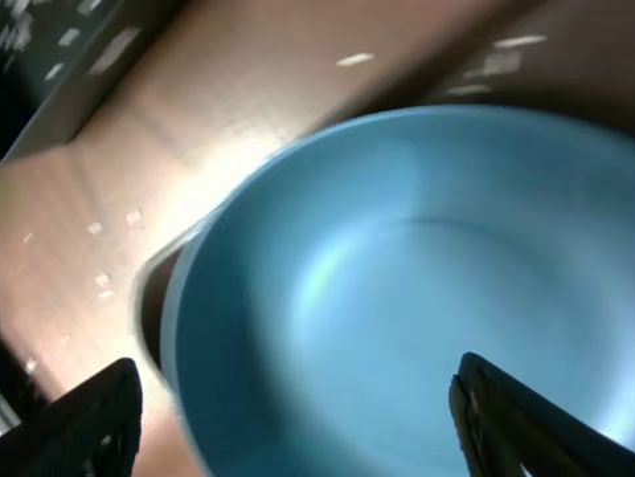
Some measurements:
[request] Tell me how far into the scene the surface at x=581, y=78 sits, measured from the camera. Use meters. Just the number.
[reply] 0.157
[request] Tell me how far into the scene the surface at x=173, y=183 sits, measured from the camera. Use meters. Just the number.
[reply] 0.211
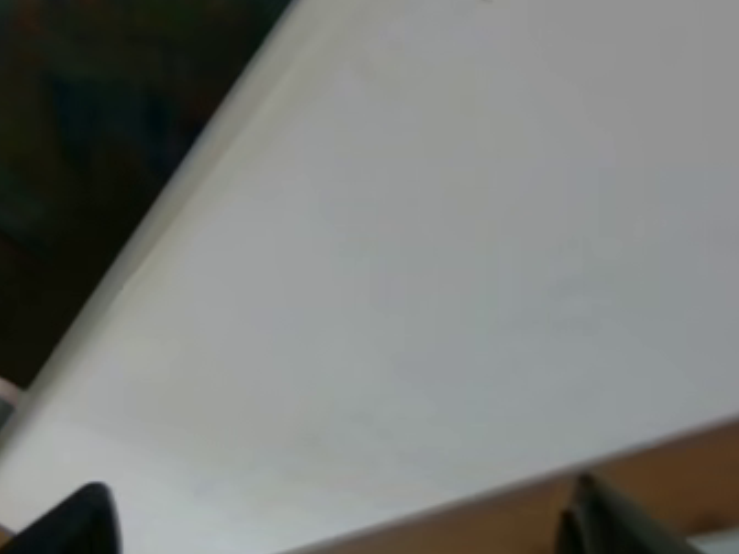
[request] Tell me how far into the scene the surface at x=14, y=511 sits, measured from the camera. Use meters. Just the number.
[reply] 1.196
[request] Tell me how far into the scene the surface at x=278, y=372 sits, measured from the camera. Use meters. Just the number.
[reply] 0.618
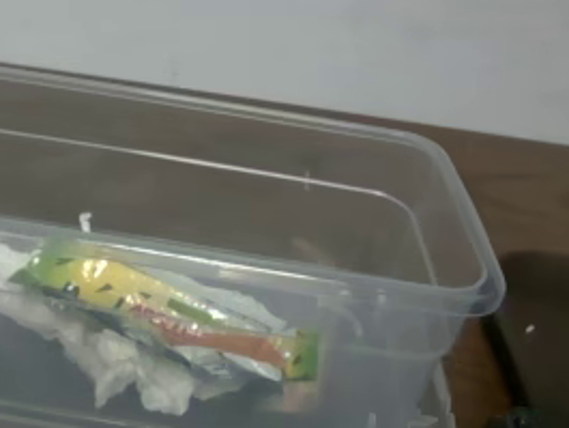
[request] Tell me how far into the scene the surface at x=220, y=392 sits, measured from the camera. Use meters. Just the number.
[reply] 0.286
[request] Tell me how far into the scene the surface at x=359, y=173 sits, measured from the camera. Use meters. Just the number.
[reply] 0.363
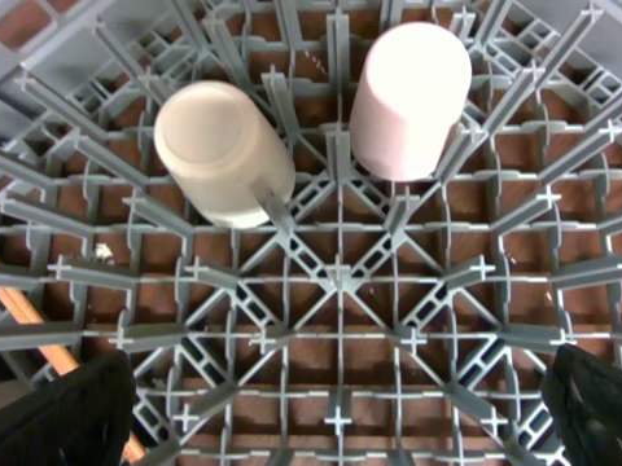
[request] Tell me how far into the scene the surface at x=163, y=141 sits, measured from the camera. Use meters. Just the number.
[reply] 0.223
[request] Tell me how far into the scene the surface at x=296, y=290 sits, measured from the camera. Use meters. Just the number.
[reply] 0.303
